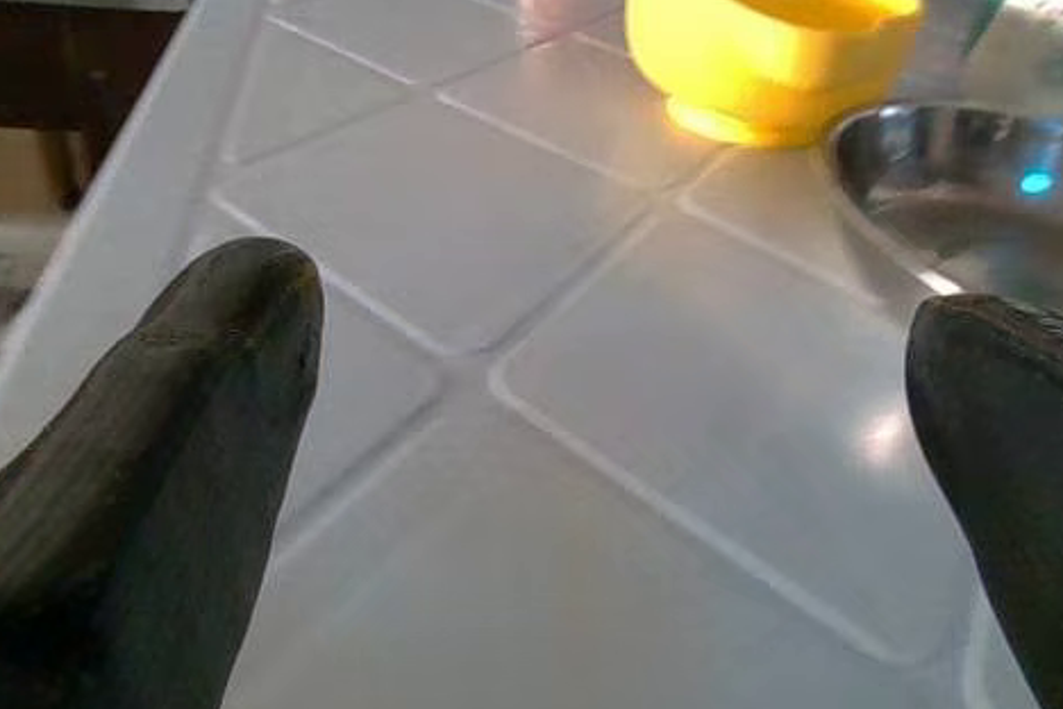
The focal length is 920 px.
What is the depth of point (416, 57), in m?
0.38
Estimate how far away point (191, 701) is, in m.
0.07
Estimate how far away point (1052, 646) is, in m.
0.07
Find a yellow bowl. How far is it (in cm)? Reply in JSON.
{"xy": [766, 35], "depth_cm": 28.5}
